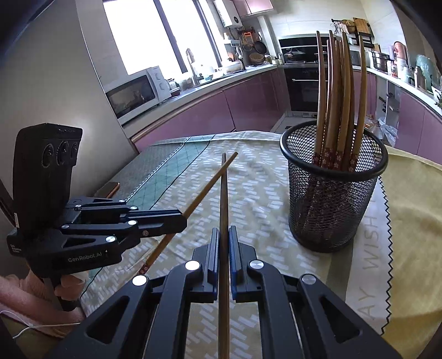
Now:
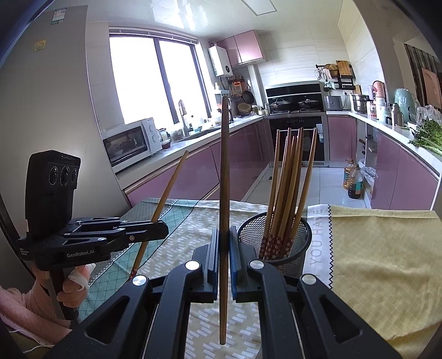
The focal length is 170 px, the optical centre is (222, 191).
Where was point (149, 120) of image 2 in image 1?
[155, 68]
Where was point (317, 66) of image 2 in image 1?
[333, 20]
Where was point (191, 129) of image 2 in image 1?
[201, 77]
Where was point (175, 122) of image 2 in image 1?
[183, 71]
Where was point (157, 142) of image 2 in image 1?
[166, 90]
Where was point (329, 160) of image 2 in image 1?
hidden
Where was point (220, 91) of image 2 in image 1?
[229, 41]
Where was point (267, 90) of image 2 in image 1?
[280, 40]
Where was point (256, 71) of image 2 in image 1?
[267, 21]
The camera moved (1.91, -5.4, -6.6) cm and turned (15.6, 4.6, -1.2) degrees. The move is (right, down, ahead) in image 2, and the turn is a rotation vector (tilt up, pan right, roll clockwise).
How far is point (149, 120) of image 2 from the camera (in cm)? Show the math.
Same point in image 1: (155, 68)
Lens distortion: too large to triangulate
Depth by eye: about 96.8 cm
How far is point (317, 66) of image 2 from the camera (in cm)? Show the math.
Same point in image 1: (333, 20)
Lens distortion: too large to triangulate
Depth by eye: about 176.3 cm
